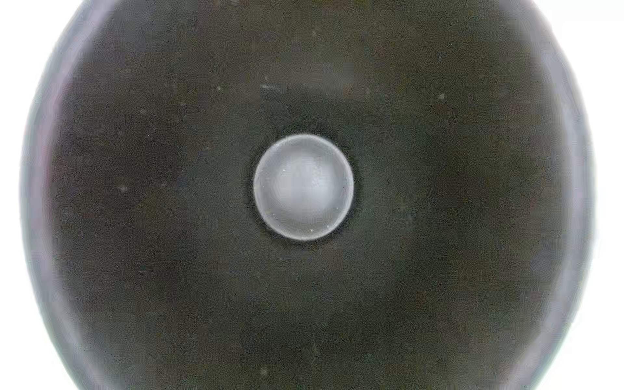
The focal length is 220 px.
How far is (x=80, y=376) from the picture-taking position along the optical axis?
53 mm

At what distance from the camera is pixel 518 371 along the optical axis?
57mm

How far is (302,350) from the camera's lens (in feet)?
0.213

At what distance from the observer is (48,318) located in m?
0.055

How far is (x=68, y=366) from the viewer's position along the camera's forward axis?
2.08 inches

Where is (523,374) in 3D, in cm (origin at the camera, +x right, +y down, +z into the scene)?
(5.6, 4.6, 5.6)

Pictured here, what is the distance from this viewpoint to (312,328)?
0.073 metres

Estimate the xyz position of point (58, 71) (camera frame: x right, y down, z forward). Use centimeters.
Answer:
(-6.2, -2.6, 5.5)

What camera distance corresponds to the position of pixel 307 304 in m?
0.086

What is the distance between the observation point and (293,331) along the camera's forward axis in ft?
0.236

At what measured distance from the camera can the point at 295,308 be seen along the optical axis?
98mm
